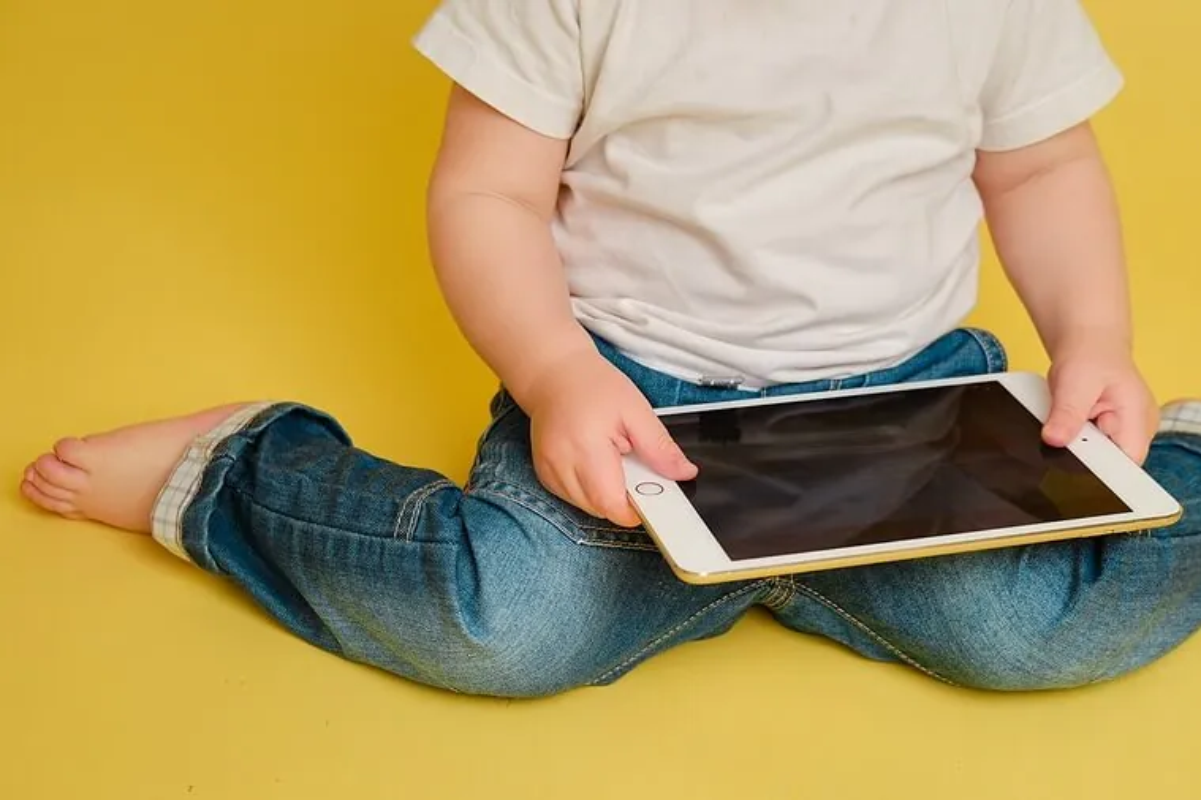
Query: If I drew a straight line from the denim jeans at (630, 607) to the tablet at (882, 478), how long would it be?
A. 490 millimeters
B. 253 millimeters
C. 131 millimeters
Result: C.
Query: Can you tell how far the tablet at (882, 478) is from the camera?
A. 1141 millimeters
B. 560 millimeters
C. 4743 millimeters
D. 2326 millimeters
Result: A.
Query: Range to the surface at (174, 503)?
A. 754 millimeters
B. 2066 millimeters
C. 1248 millimeters
Result: C.
Query: Which is farther from the spot the photo was taken from, the surface at (668, 43) or the surface at (333, 282)?
A. the surface at (668, 43)
B. the surface at (333, 282)
Result: B.
Query: Is the denim jeans at (630, 607) at less than 2000 millimeters from the camera?
A. No
B. Yes
Result: B.
Query: how far between the surface at (943, 500) and the surface at (668, 43)
A. 122 millimeters
B. 230 millimeters
Result: B.
Query: Please report the distance between the lens and the surface at (943, 500).
A. 1127 millimeters
B. 1716 millimeters
Result: A.
